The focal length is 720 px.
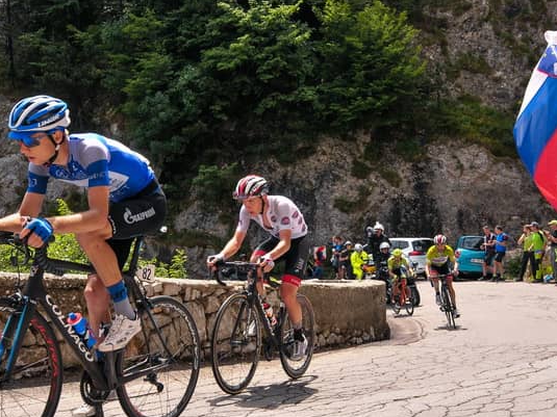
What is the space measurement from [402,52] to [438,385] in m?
29.1

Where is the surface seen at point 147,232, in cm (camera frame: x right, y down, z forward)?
(-91, 17, 502)

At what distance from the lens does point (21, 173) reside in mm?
37630

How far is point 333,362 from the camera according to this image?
28.1ft

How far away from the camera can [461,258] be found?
29.5 m

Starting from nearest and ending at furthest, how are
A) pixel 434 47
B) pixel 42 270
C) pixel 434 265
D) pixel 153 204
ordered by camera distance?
pixel 42 270
pixel 153 204
pixel 434 265
pixel 434 47

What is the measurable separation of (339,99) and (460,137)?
20.4ft

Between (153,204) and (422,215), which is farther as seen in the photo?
(422,215)

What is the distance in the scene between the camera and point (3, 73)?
130ft

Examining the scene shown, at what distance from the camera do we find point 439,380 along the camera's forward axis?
22.6 feet

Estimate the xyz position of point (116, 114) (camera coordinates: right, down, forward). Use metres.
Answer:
(-8.40, -4.83, 37.51)

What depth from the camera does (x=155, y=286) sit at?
7500mm

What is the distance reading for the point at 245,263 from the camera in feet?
22.8

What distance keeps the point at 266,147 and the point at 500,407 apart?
29.5m

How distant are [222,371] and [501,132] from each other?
102 feet

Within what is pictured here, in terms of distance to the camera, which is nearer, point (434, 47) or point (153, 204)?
point (153, 204)

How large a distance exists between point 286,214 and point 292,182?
87.9 ft

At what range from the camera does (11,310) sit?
416 centimetres

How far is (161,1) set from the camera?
36259 millimetres

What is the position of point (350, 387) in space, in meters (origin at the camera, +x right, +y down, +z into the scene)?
(0.68, 1.68, 6.65)

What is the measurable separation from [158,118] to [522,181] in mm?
17329

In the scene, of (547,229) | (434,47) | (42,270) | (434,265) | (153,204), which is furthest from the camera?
(434,47)

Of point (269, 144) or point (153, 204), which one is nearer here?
point (153, 204)
